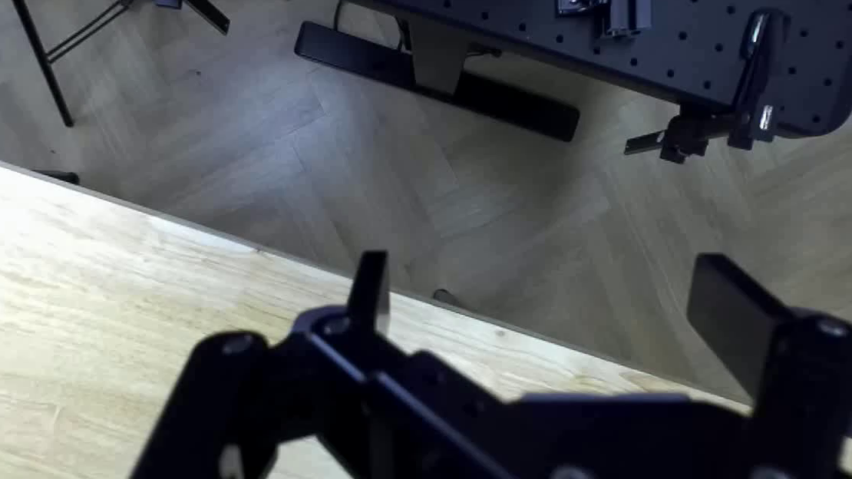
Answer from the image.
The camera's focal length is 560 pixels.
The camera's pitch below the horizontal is 85°.
